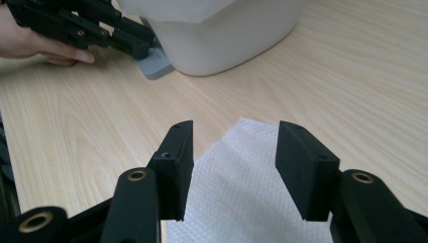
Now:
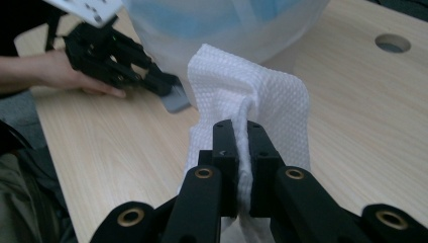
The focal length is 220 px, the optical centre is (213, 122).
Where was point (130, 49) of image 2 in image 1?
[93, 0]
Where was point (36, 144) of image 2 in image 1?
hidden
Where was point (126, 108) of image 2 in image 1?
[98, 78]
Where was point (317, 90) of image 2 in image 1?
[331, 40]
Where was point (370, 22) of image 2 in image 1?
out of view
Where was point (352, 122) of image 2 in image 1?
[381, 73]
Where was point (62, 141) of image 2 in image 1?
[20, 119]
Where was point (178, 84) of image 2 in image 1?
[158, 46]
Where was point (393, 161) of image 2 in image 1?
out of view
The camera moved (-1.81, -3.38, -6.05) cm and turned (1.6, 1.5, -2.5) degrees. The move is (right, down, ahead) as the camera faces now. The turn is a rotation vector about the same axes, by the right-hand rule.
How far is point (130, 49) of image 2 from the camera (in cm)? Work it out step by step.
In image 1: (93, 0)
Lens distortion: small
With the camera's turn undone = (93, 0) rotated by (-1.6, -1.5, 2.5) degrees = (93, 1)
Shift in y = 1 - 49 = -48 px
Pixels from centre = 1 - 122 = -121 px
Depth = (focal length * move down - pixels from centre * move ahead) / shift = (220 * (-3.38) - (-121) * (-6.05)) / (-48) = (-743.6 - 732.05) / (-48) = -1475.65 / (-48) = 30.7 cm
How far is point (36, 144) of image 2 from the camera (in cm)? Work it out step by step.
In image 1: hidden, so can't triangulate
Depth by eye: about 114.8 cm
